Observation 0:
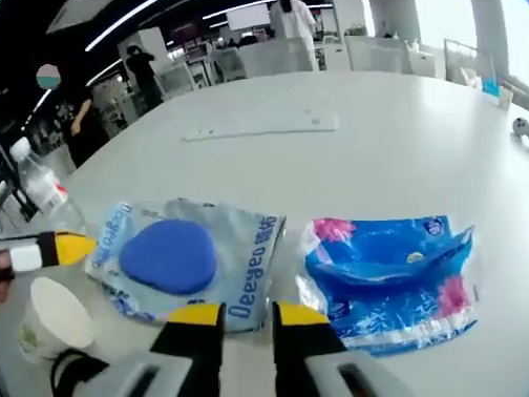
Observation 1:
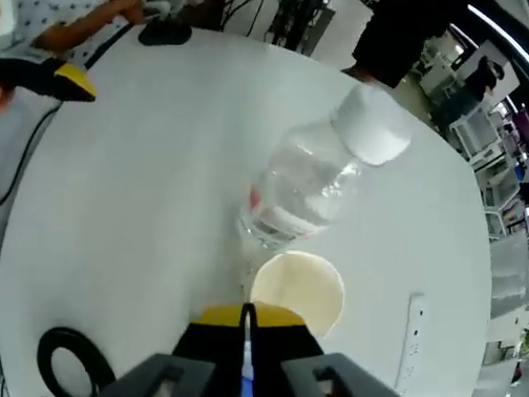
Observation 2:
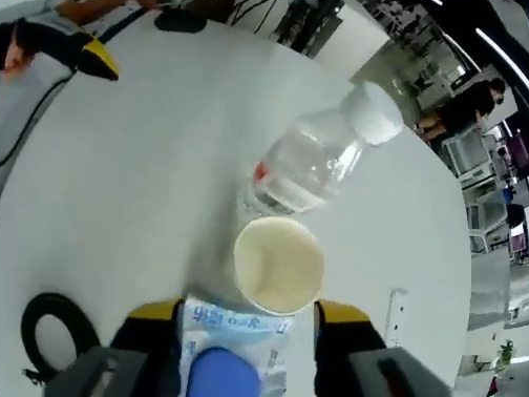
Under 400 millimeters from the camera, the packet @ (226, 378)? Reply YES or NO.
YES
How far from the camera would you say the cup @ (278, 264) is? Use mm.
154 millimeters
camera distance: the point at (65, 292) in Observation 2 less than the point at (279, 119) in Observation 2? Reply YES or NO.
YES
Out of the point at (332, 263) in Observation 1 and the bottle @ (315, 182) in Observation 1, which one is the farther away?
the point at (332, 263) in Observation 1
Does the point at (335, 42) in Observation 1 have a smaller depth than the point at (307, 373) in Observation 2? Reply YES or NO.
NO
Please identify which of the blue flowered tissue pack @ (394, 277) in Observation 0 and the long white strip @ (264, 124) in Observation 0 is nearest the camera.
the blue flowered tissue pack
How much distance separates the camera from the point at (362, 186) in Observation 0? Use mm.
220 millimeters
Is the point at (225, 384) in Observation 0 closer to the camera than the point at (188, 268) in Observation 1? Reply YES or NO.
YES
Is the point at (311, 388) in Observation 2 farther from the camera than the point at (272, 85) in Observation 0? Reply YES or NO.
NO
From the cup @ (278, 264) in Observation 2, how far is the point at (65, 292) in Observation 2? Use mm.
206 millimeters
